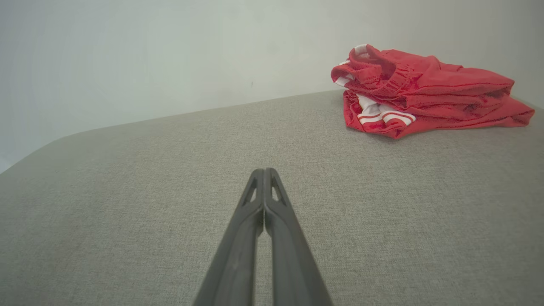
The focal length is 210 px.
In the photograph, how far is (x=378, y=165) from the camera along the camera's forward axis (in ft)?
0.717

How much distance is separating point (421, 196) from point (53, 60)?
93.9cm

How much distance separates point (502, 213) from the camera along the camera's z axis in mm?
158

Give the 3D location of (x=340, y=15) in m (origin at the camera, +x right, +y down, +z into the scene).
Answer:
(0.159, -0.362, 0.485)

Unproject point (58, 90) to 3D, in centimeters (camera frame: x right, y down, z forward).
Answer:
(-68.2, -24.7, 62.9)

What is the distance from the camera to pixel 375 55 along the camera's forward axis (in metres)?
0.276

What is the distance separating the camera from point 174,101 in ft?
2.078

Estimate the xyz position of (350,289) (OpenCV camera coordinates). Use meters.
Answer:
(0.053, 0.082, 0.140)

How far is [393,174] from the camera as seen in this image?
0.207 metres

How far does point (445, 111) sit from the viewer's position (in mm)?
232

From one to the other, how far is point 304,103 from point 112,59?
0.575 meters

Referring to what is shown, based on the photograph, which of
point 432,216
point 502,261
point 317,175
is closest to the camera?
point 502,261

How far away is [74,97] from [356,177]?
872 mm

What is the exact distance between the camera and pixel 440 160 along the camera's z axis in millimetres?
211

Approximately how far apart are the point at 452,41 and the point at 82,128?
113.8cm

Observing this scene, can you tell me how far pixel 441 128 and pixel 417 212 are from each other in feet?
0.445

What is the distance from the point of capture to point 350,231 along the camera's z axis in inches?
6.69

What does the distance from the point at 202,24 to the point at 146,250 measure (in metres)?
0.546

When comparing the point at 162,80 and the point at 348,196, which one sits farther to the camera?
the point at 162,80

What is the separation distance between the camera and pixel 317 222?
181mm

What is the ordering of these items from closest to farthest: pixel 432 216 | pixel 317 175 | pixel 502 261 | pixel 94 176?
pixel 502 261
pixel 432 216
pixel 317 175
pixel 94 176

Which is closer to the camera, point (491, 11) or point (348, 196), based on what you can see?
point (348, 196)

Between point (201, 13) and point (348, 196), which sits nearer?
point (348, 196)
